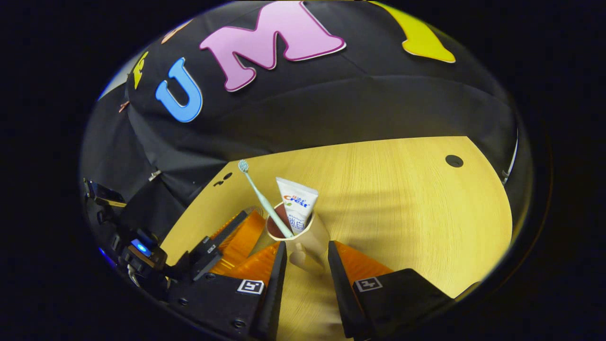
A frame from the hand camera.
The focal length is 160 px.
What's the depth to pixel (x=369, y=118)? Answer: roughly 365 mm
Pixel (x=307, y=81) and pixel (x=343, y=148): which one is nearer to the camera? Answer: pixel (x=307, y=81)
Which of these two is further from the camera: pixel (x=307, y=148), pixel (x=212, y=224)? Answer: pixel (x=307, y=148)
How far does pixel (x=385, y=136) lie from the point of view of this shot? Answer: roughly 394 mm
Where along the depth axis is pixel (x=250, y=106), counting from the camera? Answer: roughly 416 mm
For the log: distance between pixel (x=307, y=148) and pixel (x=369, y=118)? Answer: roughly 247 mm
